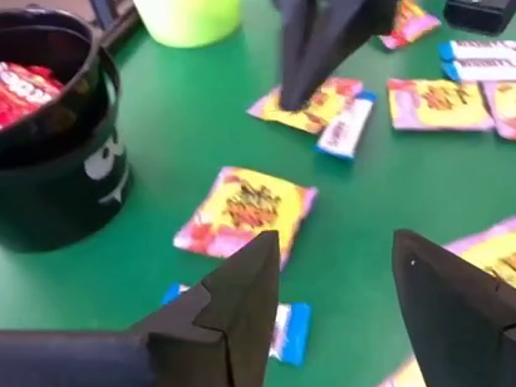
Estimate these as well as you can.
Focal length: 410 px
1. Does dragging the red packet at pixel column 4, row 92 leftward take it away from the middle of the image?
Yes.
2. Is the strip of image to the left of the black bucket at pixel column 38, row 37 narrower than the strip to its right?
Yes.
